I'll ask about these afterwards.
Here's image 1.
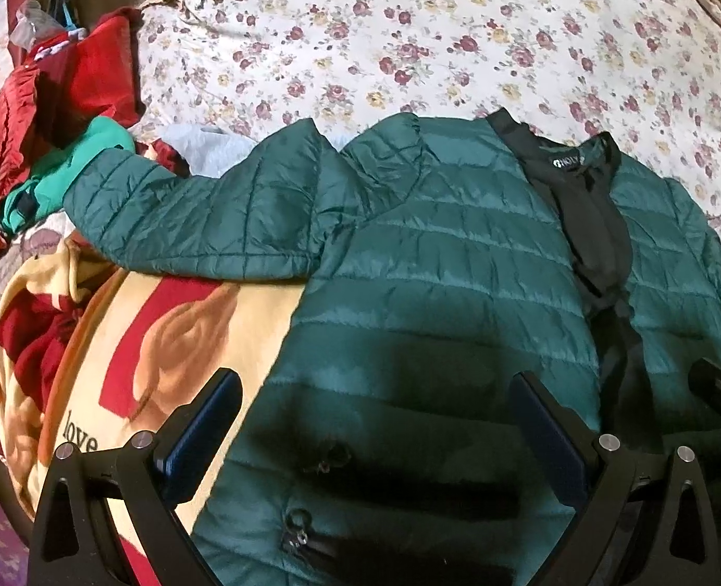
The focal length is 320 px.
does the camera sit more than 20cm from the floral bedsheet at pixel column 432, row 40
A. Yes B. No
A
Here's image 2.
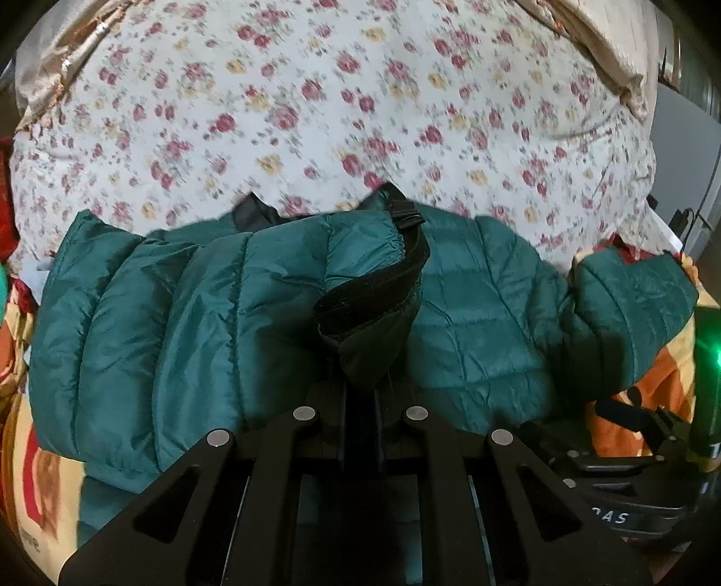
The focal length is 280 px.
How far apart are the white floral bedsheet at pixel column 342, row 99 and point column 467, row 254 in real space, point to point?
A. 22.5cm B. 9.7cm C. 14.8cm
A
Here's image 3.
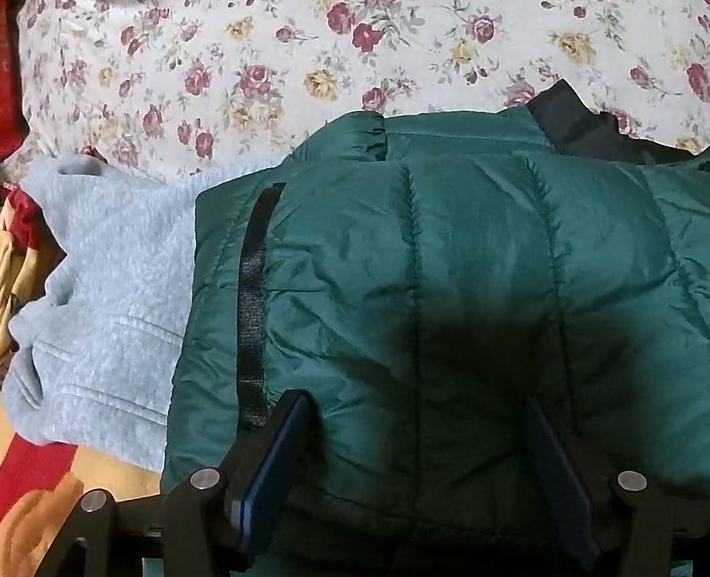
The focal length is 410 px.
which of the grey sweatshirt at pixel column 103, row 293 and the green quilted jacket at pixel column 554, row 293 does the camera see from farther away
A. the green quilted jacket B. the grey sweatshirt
B
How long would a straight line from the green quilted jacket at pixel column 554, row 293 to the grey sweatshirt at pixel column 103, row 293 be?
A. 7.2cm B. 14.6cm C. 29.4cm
C
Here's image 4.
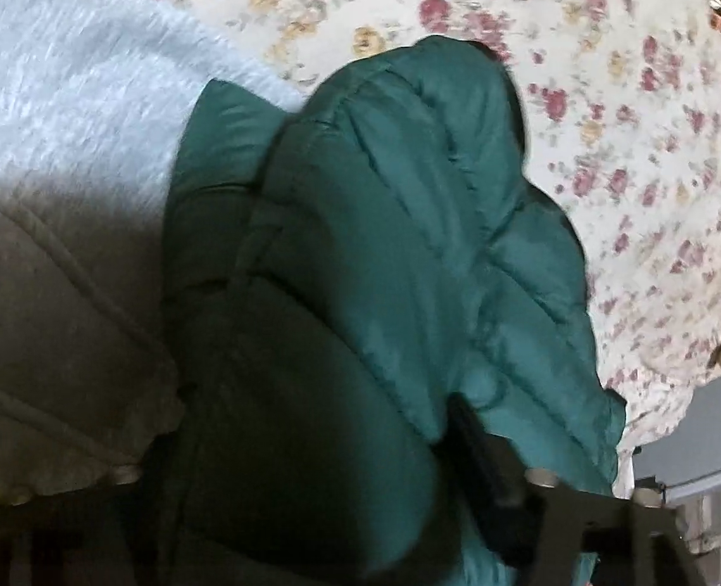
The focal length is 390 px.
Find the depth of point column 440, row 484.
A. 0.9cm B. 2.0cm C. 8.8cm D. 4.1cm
C
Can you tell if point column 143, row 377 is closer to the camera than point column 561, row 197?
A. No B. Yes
B
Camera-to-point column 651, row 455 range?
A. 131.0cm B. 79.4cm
B
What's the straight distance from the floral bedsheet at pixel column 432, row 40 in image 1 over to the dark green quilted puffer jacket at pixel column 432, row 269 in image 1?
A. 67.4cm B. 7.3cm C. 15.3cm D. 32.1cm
D
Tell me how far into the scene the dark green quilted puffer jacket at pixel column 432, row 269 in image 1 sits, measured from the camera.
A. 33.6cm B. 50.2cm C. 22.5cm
C
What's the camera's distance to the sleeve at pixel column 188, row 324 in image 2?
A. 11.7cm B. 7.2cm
A
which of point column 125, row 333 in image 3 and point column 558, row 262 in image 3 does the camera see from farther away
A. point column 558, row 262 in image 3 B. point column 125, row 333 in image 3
B
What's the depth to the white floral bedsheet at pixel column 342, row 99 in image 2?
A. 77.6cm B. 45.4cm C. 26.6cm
C
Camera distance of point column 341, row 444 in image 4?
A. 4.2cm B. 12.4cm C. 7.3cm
C
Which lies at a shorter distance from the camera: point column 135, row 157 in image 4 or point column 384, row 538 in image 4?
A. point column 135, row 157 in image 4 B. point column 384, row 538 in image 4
B
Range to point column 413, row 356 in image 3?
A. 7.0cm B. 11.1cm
B
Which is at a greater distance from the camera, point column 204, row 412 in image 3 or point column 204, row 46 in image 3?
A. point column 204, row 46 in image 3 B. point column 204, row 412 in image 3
A
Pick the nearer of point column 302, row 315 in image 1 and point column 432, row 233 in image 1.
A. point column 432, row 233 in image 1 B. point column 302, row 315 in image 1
B
